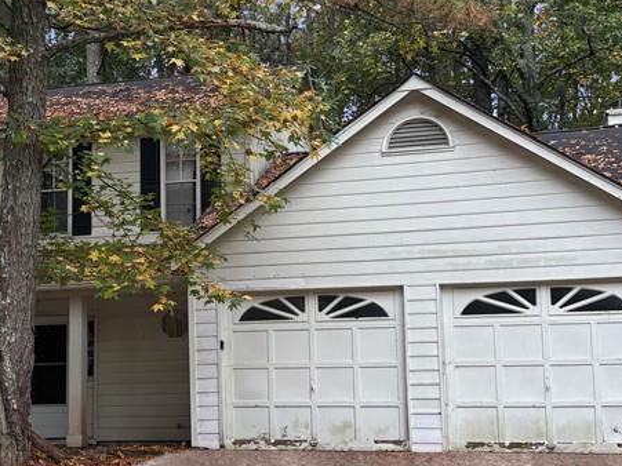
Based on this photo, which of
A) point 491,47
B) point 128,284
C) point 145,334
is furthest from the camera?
point 491,47

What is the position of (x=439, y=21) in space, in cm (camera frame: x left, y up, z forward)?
(-146, 246, 1112)

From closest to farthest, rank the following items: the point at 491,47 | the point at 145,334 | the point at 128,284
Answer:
the point at 128,284, the point at 145,334, the point at 491,47

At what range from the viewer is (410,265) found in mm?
12162

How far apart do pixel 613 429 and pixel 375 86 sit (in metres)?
11.9

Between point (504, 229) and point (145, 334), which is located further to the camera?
point (145, 334)

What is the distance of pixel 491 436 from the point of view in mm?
11706

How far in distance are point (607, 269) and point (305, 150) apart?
16.4ft

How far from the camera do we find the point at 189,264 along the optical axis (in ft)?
38.1

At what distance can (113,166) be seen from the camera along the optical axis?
49.3ft

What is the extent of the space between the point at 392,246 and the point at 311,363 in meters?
1.87

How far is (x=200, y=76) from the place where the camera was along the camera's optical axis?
1112 centimetres

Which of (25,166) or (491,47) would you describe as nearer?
(25,166)

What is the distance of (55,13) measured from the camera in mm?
11800

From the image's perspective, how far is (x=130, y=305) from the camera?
596 inches

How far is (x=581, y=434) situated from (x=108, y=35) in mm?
7648

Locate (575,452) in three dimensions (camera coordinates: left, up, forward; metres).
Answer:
(-3.13, -2.64, 11.44)

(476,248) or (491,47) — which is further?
(491,47)

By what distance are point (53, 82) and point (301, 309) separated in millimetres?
15428

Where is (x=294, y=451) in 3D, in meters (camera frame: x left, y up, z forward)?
(0.23, -2.81, 11.92)

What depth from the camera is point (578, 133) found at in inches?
572

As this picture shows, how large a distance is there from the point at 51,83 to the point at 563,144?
1543 centimetres

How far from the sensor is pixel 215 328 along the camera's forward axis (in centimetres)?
1248
